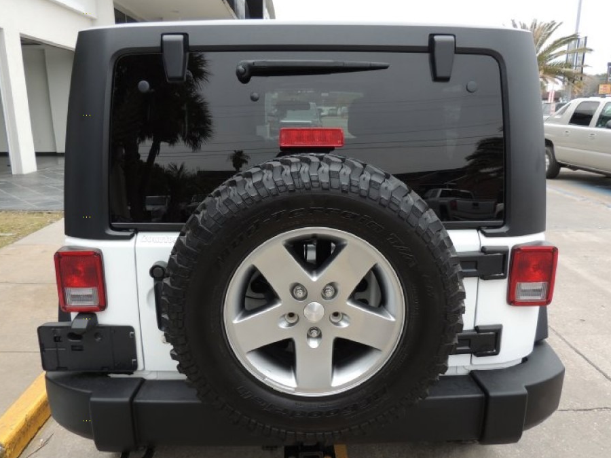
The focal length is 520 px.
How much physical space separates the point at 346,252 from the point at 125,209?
36.2 inches

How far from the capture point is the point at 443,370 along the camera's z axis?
6.24 feet

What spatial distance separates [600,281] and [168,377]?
5.04 metres

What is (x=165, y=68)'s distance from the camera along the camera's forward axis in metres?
1.96

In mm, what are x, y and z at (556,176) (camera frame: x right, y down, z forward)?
(6336, -1317, 13330)

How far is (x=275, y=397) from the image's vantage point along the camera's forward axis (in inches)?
74.1

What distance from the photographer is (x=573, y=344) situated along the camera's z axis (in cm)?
413

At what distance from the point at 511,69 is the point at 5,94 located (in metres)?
12.0

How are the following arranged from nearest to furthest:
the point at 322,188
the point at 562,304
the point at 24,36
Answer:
the point at 322,188 → the point at 562,304 → the point at 24,36

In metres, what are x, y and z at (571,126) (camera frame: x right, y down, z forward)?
(5.92, -2.28, 11.78)

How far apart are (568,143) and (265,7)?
2859 centimetres

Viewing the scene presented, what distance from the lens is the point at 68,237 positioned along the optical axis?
211cm

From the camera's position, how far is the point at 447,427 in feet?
6.96

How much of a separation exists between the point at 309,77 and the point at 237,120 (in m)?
0.32

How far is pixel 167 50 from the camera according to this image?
6.39ft

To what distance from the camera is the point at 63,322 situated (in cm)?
218

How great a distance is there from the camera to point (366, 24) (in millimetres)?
2014

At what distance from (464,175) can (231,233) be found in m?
0.99

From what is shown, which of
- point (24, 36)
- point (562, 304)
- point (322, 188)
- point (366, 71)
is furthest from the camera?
point (24, 36)

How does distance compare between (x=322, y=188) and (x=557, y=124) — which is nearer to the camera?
(x=322, y=188)

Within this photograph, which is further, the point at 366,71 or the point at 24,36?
the point at 24,36

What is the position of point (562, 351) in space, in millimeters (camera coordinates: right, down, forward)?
(1961, 934, 4001)
